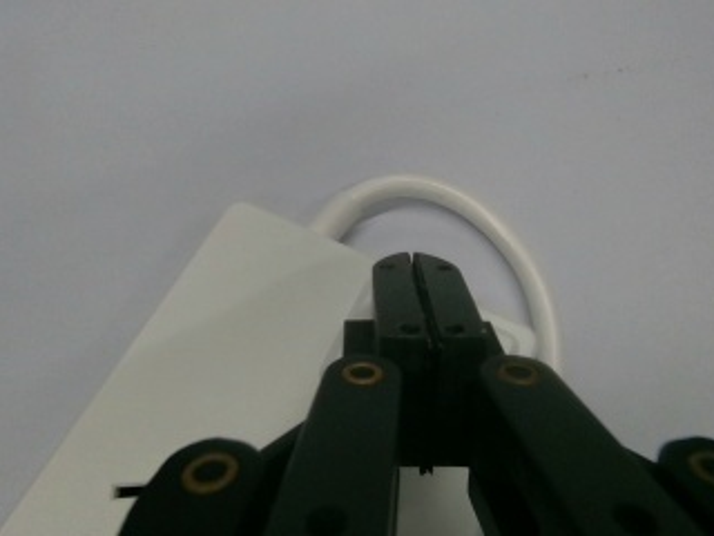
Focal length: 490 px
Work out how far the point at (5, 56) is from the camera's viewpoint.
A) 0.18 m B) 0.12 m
A

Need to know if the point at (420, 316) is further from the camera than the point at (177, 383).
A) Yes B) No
B

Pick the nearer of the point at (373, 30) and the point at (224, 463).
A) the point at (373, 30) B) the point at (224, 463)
B

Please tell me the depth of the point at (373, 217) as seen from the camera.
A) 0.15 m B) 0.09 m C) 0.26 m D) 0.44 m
A

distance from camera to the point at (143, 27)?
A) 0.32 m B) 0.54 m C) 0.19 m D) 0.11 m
C

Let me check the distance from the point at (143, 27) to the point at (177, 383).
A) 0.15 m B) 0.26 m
A

